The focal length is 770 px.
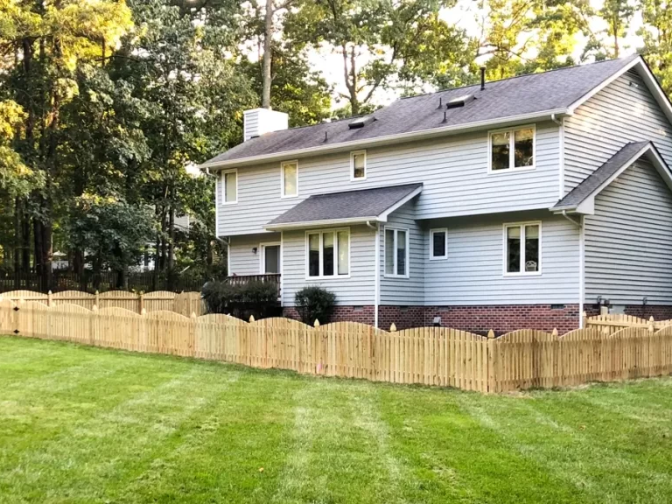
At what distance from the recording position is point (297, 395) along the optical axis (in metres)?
11.6

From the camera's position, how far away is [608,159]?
22.2 metres

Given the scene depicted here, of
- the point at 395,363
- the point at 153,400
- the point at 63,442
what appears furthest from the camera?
the point at 395,363

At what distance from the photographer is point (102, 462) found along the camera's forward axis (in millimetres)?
7200

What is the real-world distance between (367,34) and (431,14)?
382cm

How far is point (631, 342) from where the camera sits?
14783mm

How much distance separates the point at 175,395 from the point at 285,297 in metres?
13.0

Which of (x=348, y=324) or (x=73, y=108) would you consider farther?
(x=73, y=108)

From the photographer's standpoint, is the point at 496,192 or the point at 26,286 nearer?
the point at 496,192

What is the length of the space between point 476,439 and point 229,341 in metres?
8.11

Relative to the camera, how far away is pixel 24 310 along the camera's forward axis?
2056cm

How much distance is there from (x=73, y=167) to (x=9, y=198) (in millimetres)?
3150

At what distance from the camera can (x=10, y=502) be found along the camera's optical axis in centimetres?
602

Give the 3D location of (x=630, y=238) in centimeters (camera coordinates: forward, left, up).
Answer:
(2257, -857, 39)

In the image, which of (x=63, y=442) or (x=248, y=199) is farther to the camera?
(x=248, y=199)

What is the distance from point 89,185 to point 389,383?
2349 cm

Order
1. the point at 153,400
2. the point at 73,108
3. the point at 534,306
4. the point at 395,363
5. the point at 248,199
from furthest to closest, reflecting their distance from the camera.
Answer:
the point at 73,108 > the point at 248,199 > the point at 534,306 > the point at 395,363 > the point at 153,400

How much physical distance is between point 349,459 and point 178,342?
32.6ft

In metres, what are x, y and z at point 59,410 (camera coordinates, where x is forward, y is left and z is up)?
(9.70, 3.54, -2.03)

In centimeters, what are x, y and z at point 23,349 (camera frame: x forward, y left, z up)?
(1699, 703, -219)

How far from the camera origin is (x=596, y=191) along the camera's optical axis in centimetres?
1992

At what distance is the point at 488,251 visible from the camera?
22.0 metres

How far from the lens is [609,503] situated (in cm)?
641
